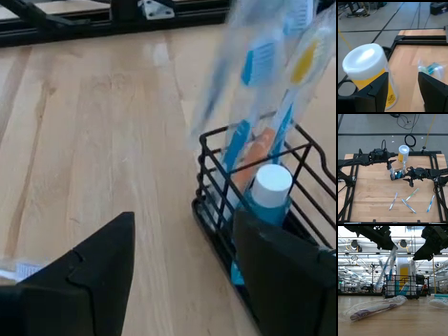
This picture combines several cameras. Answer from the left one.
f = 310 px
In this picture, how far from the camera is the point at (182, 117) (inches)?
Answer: about 15.7 inches
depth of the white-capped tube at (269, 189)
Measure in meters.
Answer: about 0.197 meters
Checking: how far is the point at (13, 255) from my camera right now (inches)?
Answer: about 11.0 inches
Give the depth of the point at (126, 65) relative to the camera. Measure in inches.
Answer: about 19.1 inches
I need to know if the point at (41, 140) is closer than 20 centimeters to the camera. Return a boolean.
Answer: false
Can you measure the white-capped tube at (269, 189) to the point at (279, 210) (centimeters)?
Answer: about 2.2 centimeters
